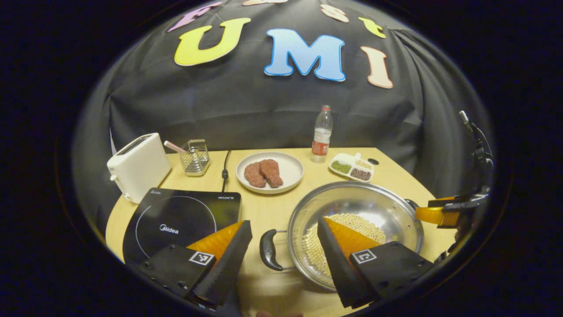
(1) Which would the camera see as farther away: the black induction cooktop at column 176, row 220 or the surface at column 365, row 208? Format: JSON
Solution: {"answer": "surface at column 365, row 208"}
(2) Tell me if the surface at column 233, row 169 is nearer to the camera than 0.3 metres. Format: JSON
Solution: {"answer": false}
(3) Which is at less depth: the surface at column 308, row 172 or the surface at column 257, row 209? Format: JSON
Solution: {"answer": "surface at column 257, row 209"}
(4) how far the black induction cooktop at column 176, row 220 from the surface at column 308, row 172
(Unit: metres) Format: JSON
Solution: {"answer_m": 0.43}
